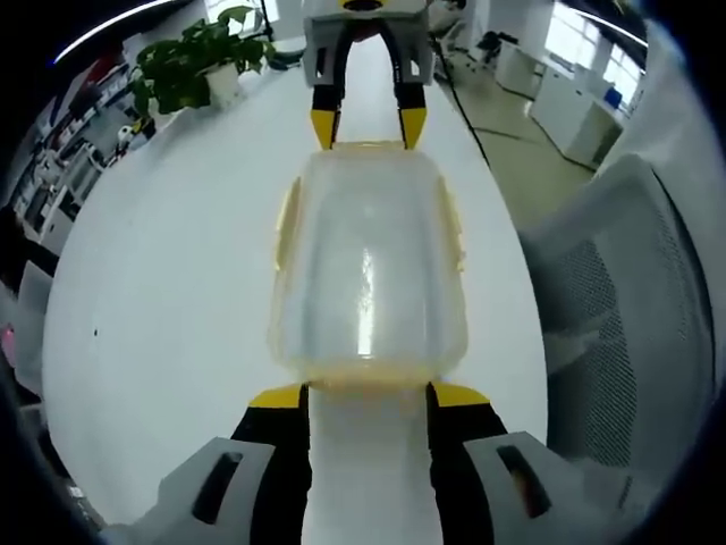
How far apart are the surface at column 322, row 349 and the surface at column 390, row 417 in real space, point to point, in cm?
7.7 cm.

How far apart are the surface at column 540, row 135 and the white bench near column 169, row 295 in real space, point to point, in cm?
286.0 cm.

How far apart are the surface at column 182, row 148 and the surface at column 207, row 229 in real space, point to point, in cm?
30.9 cm.

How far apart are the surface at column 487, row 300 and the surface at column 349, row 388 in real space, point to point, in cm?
14.3 cm.

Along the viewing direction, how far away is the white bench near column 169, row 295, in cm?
20.6 cm.

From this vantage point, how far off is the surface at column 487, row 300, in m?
0.203 m.

